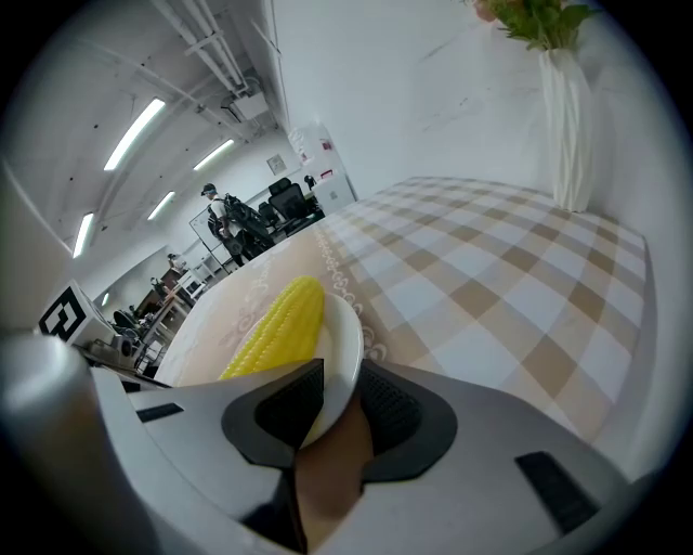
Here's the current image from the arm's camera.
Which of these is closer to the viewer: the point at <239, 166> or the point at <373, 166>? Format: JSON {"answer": "point at <373, 166>"}
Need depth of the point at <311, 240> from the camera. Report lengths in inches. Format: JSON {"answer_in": 15.2}
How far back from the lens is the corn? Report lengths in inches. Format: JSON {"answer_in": 4.5}
